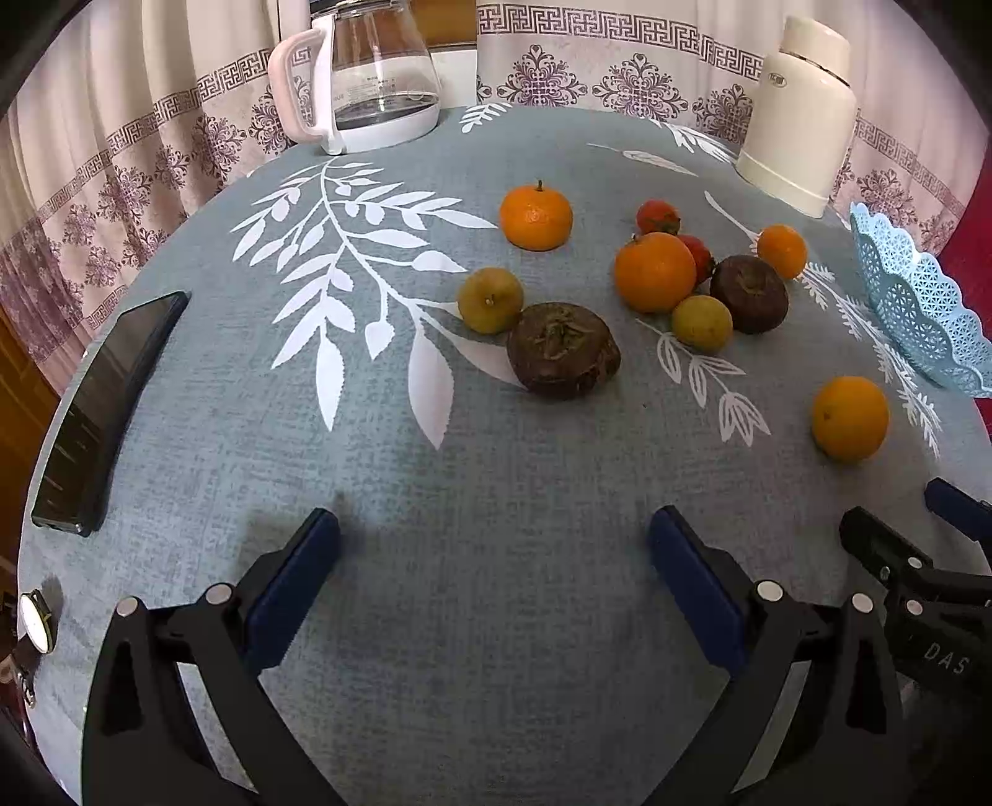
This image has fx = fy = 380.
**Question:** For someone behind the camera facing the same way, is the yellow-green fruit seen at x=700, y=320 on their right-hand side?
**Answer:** Yes.

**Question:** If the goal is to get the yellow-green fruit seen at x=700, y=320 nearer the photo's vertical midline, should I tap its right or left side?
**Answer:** Right.

